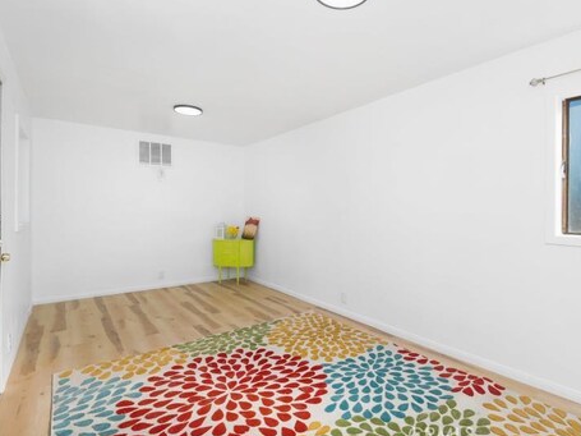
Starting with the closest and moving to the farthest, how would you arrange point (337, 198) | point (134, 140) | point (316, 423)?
point (316, 423), point (337, 198), point (134, 140)

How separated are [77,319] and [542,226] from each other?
4.70 meters

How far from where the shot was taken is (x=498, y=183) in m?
2.48

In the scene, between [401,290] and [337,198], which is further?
[337,198]

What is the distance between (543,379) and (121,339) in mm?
3608

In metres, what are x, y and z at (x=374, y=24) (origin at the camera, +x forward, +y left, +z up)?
(2.14, -0.55, 1.23)

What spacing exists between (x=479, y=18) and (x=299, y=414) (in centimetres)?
268

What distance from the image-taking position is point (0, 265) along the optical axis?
2.59 metres

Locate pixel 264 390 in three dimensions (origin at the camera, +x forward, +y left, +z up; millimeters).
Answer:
(2404, 161, -1190)

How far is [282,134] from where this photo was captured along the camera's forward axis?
204 inches

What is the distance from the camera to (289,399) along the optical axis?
2274mm

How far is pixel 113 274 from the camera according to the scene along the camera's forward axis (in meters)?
5.25

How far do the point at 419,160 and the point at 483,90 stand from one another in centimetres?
78

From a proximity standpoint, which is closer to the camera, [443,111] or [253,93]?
[443,111]

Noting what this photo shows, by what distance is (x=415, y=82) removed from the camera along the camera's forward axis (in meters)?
3.02

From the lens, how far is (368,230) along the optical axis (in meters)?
3.67

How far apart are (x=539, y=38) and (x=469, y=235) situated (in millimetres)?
1493

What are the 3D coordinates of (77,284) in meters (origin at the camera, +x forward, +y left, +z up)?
(5.01, 2.86, -0.90)

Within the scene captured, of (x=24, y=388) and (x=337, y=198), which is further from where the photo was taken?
(x=337, y=198)

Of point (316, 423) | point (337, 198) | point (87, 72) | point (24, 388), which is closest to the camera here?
point (316, 423)

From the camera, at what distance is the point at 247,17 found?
2150 mm

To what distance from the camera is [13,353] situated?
3.04 meters

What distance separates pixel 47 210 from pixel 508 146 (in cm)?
535
